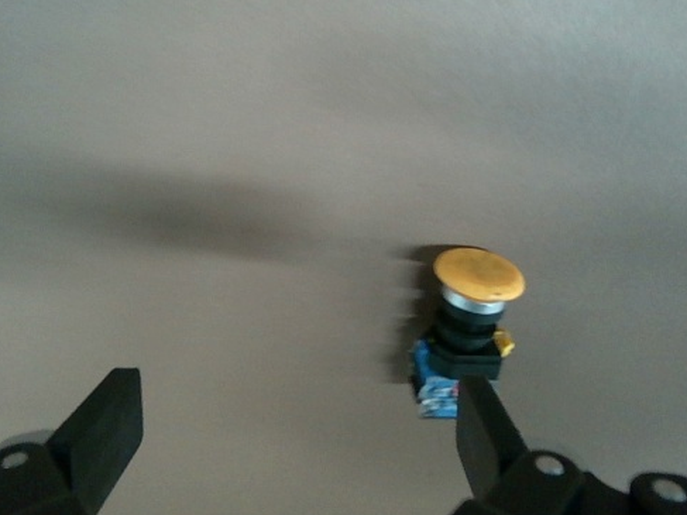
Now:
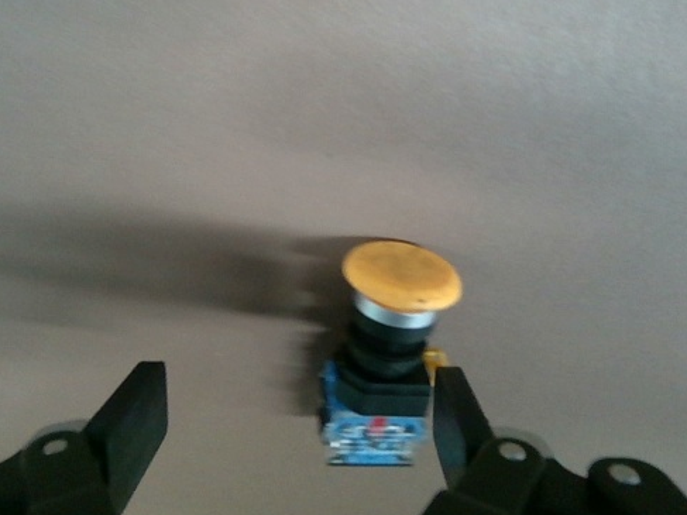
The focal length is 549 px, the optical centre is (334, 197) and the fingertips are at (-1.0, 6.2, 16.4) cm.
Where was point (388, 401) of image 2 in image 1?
[469, 368]
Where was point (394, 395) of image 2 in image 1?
[474, 364]
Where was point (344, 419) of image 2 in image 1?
[435, 383]
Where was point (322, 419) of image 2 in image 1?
[415, 385]
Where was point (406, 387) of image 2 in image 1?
[483, 358]
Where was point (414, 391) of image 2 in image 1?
[489, 361]
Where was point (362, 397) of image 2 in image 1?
[449, 366]
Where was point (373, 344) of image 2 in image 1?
[457, 326]
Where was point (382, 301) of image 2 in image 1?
[466, 293]
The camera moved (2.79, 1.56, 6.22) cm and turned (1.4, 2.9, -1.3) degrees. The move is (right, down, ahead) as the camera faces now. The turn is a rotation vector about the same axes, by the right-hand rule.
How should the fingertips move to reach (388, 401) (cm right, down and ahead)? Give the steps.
Same point in image 1: (469, 368)
Lens distortion: small
With the camera's turn undone = (469, 368) rotated by (-1.4, -2.9, 1.3) degrees = (437, 384)
Parallax in x = 437 - 388 = 49 px
Pixels from centre = 437 - 334 = 103 px
Depth = (focal length * move right - pixels from centre * move ahead) / parallax = (549 * 2.79 - 103 * 6.22) / 49 = (1531.71 - 640.66) / 49 = 891.05 / 49 = 18.2 cm
Right of the camera = (x - centre x) * depth / focal length = (388 - 334) * 18.2 / 549 = 1.8 cm
Down from the camera = (y - centre y) * depth / focal length = (401 - 197) * 18.2 / 549 = 6.8 cm
Offset = (right, down, depth) - fingertips = (1.8, 6.8, 18.2) - (-1.0, 6.2, 16.4) = (2.8, 0.6, 1.8) cm
Would closing now pinch that exact spot? no
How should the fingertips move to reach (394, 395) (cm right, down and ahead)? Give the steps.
Same point in image 1: (474, 364)
Lens distortion: small
With the camera's turn undone = (474, 364) rotated by (-1.4, -2.9, 1.3) degrees = (442, 380)
Parallax in x = 442 - 394 = 48 px
Pixels from centre = 442 - 334 = 108 px
Depth = (focal length * move right - pixels from centre * move ahead) / parallax = (549 * 2.79 - 108 * 6.22) / 48 = (1531.71 - 671.76) / 48 = 859.95 / 48 = 17.9 cm
Right of the camera = (x - centre x) * depth / focal length = (394 - 334) * 17.9 / 549 = 2.0 cm
Down from the camera = (y - centre y) * depth / focal length = (395 - 197) * 17.9 / 549 = 6.5 cm
Offset = (right, down, depth) - fingertips = (2.0, 6.5, 17.9) - (-1.0, 6.2, 16.4) = (3.0, 0.3, 1.5) cm
Would closing now pinch that exact spot? maybe
